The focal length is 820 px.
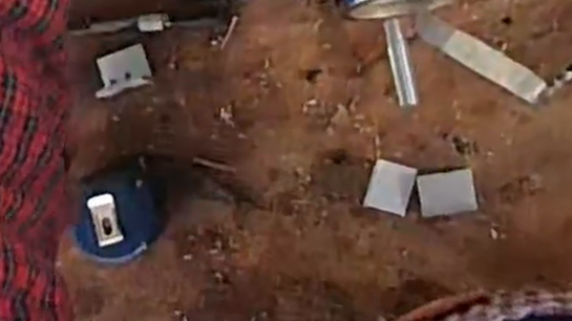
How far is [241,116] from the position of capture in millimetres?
615

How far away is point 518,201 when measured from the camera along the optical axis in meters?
0.593

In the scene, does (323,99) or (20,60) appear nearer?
(20,60)

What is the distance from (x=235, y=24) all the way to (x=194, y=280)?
0.640 feet

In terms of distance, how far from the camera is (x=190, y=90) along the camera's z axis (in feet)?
2.025

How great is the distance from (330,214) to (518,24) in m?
0.190

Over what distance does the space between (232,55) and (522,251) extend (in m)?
0.254

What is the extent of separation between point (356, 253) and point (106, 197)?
0.188 metres

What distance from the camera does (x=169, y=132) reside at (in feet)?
2.021

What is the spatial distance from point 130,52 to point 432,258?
0.270 metres

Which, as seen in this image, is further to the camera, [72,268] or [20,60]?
[72,268]

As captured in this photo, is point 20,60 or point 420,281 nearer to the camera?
point 20,60

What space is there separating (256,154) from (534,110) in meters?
0.201

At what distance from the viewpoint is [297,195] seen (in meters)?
0.611

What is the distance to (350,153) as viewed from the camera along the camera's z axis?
0.607m

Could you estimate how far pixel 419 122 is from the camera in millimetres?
602

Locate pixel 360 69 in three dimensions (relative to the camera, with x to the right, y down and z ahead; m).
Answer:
(0.054, -0.066, 0.607)

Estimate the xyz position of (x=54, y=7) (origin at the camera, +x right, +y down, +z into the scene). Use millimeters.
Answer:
(-98, -64, 348)

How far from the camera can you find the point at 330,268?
60.9cm

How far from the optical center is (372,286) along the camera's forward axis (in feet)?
1.983

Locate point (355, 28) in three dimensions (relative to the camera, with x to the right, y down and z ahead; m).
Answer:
(0.050, -0.095, 0.608)
